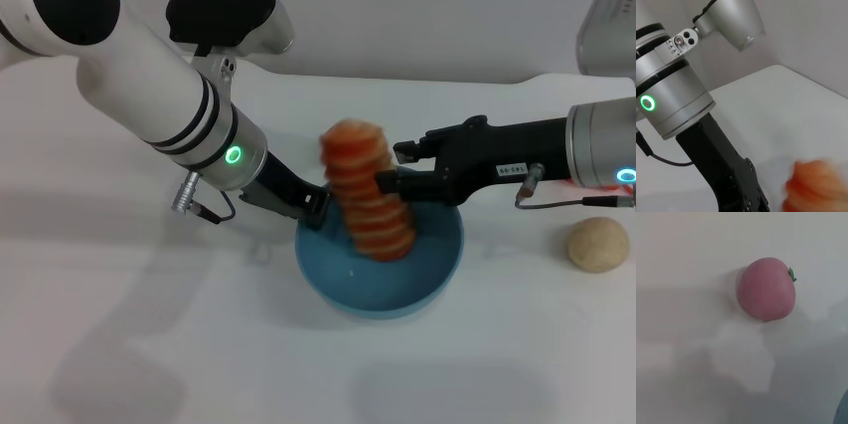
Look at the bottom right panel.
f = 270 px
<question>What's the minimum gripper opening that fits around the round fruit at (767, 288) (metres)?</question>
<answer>0.059 m</answer>
